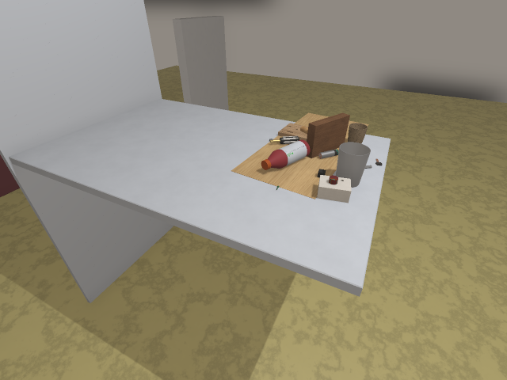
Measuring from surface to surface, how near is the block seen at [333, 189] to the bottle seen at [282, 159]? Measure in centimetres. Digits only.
11.9
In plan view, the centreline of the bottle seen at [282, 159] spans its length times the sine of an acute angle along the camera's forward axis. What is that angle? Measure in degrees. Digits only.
41
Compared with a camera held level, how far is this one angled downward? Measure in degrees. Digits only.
35
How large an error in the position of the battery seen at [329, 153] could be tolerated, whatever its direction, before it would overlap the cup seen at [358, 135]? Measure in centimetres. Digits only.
8.6
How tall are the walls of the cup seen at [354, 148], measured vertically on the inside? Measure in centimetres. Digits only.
10.3
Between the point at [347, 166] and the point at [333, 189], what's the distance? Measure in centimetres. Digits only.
8.4
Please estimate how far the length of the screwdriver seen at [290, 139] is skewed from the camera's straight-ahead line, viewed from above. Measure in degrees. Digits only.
81
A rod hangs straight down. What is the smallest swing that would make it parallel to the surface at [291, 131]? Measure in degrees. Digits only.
88
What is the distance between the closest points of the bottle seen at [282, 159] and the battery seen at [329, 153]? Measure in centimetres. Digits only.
3.6
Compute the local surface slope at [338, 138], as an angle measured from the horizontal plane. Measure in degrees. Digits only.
90
